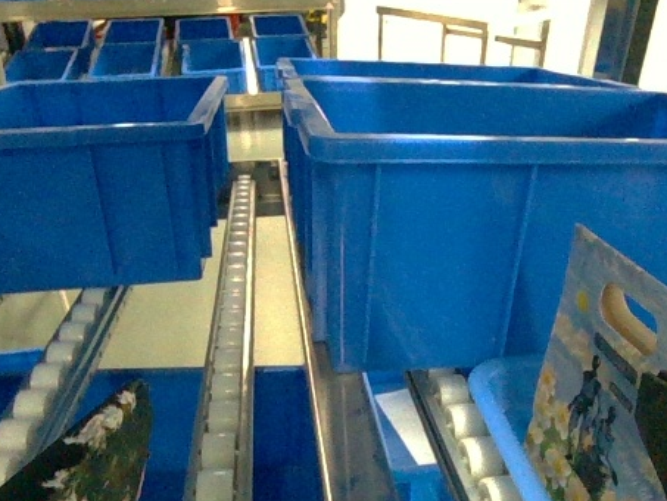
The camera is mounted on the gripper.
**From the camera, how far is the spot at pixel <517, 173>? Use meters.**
0.370

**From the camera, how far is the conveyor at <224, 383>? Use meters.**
0.463

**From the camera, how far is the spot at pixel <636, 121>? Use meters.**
0.715

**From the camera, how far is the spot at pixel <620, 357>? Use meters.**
0.269

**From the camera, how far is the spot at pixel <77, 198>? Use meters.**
0.580

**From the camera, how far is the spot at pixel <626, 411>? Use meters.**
0.264

